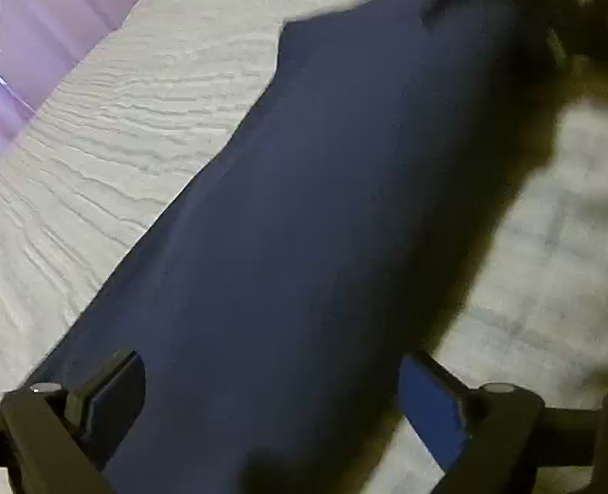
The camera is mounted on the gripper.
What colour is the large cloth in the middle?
Dark navy blue
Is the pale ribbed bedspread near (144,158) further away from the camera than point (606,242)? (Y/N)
Y
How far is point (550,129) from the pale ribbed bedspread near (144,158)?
Around 0.460 meters
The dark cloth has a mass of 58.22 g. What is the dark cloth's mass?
58.22 g
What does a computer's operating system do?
It manages the computer's hardware and lets other programs run.
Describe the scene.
A wrist or hand-held camera looks down at a large piece of dark cloth lying on a pale, rippled surface. Two gripper fingers with dark pads reach in from the bottom corners. A patch of light purple shows in the upper left, and a paler area with faint lines is on the right.
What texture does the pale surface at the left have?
It has wavy, rippled ridges running across it.
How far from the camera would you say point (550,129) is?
Around 0.223 meters
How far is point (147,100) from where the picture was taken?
Around 0.748 meters
